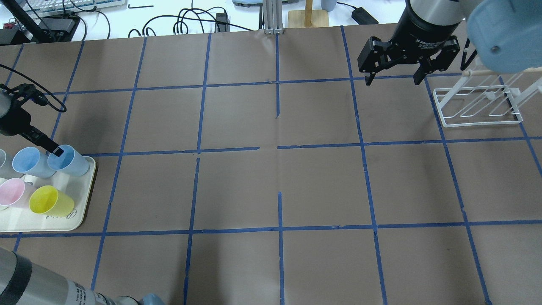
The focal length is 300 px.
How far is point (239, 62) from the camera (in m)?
1.030
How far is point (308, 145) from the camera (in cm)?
87.7
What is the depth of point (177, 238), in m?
0.792
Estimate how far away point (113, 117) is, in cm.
95.9
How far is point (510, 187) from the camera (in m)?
0.801
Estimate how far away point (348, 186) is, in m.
0.826
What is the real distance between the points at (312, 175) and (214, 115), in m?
0.367
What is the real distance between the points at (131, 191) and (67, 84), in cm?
50.5
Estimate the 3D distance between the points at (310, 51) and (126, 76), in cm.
64.6
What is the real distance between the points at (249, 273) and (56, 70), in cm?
98.7
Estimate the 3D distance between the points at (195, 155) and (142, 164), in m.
0.158
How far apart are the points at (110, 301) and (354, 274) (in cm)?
53.4
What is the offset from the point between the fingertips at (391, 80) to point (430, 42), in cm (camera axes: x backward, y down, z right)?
14.6, -1.7, -0.6
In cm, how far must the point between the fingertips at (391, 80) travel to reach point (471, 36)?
28.0
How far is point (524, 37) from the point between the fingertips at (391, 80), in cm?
32.4
